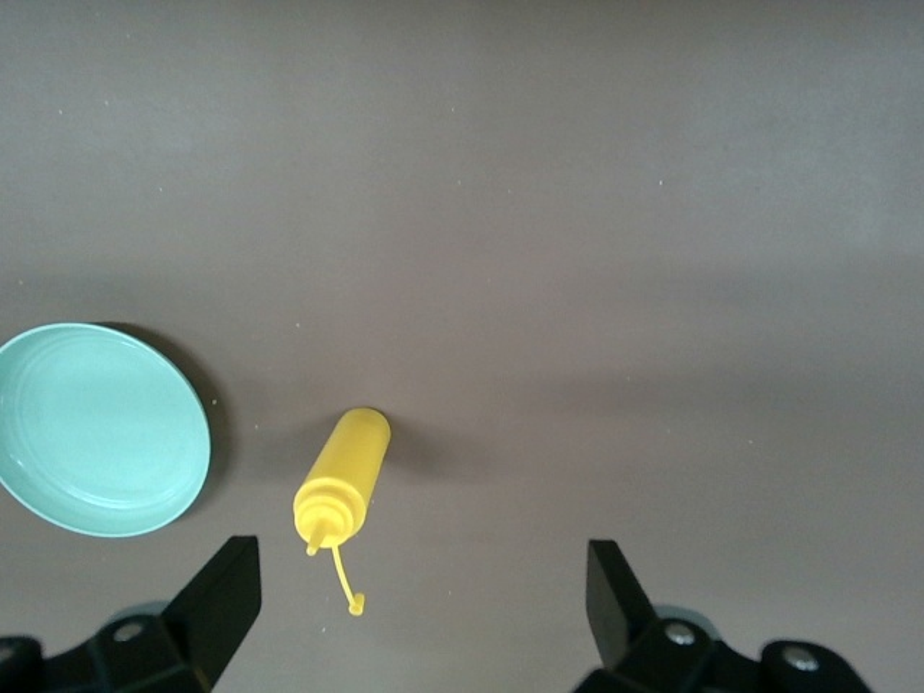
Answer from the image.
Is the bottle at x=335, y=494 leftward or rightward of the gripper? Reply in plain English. My answer: left.
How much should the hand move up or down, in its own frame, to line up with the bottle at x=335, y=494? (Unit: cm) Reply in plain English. Move the gripper 5.8 centimeters down.
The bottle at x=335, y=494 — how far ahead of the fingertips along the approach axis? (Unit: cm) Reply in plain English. Approx. 19.6 centimeters.
